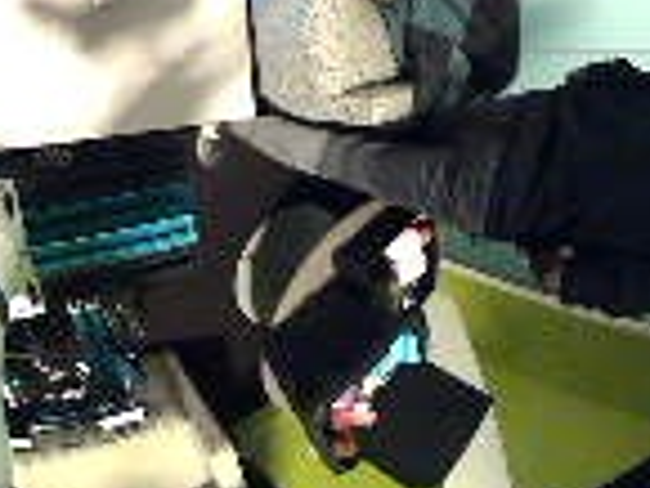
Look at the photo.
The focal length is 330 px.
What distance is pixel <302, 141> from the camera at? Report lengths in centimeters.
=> 108.3 cm.
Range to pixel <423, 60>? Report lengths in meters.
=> 0.969 m.
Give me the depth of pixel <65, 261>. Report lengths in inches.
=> 14.6 in.
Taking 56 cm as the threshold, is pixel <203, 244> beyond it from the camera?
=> Yes.
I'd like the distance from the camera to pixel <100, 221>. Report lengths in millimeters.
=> 392 mm.
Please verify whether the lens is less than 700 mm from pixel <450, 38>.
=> No.
